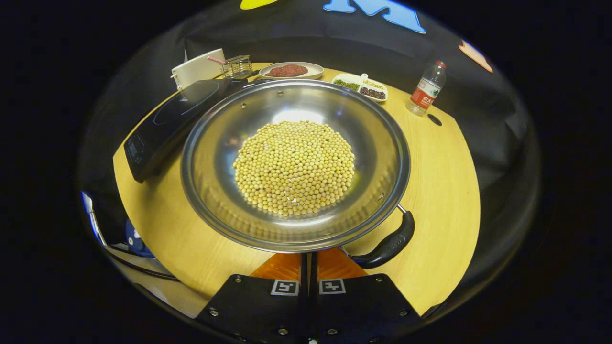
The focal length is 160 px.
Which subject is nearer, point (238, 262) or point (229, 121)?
point (238, 262)

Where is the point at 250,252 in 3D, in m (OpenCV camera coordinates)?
(-0.066, 0.101, 0.150)

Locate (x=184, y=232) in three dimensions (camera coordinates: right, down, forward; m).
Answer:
(-0.173, 0.092, 0.153)

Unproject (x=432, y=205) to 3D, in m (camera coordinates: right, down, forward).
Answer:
(0.211, 0.057, 0.191)

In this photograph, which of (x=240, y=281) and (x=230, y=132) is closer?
(x=240, y=281)

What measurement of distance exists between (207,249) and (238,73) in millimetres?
555

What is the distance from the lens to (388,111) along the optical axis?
12.37 inches

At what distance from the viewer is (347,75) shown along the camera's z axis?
385 mm

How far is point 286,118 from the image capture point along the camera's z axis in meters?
0.211

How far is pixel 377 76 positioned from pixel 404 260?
59.8 centimetres

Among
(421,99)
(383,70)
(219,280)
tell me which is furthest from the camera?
(383,70)

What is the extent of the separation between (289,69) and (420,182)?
0.496 m

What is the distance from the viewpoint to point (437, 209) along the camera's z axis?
0.187m

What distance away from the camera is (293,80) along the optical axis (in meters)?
0.181

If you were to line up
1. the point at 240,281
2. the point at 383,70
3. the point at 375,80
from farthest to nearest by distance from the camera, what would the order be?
1. the point at 375,80
2. the point at 383,70
3. the point at 240,281

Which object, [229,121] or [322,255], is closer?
[322,255]

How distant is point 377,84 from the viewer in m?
0.373

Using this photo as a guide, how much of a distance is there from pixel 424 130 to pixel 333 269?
39.7cm

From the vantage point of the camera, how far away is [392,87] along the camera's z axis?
40.1cm

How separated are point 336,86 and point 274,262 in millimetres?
237

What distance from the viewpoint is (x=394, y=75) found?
1.176 feet

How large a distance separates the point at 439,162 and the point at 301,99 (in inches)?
12.13

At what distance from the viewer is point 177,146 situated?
22.2 cm
